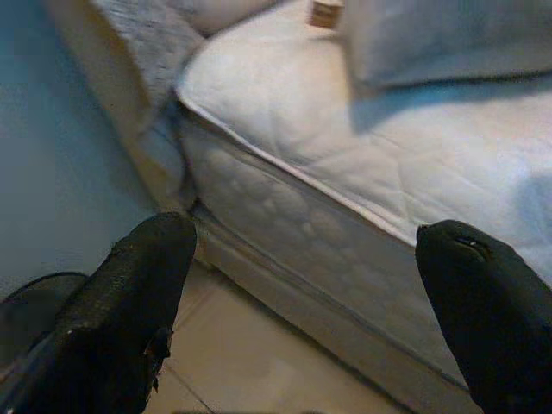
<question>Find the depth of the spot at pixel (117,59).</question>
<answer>46.6 cm.</answer>
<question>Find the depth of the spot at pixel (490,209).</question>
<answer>33.1 cm.</answer>
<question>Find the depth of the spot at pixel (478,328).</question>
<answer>7.4 cm.</answer>
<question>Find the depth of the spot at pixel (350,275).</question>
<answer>49.1 cm.</answer>
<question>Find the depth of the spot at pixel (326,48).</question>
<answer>49.6 cm.</answer>
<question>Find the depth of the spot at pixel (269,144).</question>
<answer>45.5 cm.</answer>
